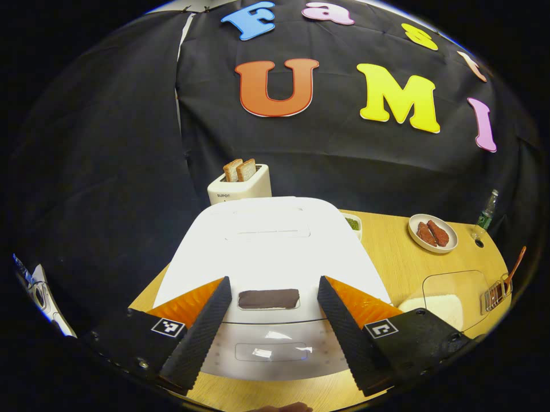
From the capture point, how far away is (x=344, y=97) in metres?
0.486

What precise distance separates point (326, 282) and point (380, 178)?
60.4 centimetres

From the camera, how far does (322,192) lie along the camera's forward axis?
686mm

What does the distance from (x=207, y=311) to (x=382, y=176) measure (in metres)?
0.693

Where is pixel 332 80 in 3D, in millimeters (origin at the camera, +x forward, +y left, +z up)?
(463, -188, 492)

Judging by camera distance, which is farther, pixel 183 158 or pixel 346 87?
pixel 183 158

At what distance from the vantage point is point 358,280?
0.160m

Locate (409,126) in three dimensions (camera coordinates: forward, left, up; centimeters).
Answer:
(45.9, -47.0, 32.4)

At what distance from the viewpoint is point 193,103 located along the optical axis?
592mm

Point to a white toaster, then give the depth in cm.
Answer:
(238, 186), 41.9 cm

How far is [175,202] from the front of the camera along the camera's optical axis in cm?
72.6

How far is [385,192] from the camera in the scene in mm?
614

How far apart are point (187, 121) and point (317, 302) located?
2.707ft

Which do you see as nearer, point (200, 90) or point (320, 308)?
point (320, 308)

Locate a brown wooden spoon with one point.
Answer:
(522, 254)

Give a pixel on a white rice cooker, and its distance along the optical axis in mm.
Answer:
(268,252), 216 mm

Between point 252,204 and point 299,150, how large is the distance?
40.6 cm

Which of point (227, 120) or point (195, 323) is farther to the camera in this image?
point (227, 120)

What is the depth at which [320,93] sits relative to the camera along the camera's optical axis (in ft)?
1.641

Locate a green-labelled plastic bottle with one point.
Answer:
[485, 216]

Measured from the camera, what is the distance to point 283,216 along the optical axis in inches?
10.92

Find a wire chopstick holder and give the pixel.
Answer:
(496,291)

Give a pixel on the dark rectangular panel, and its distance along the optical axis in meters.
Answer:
(268, 298), 0.154 meters
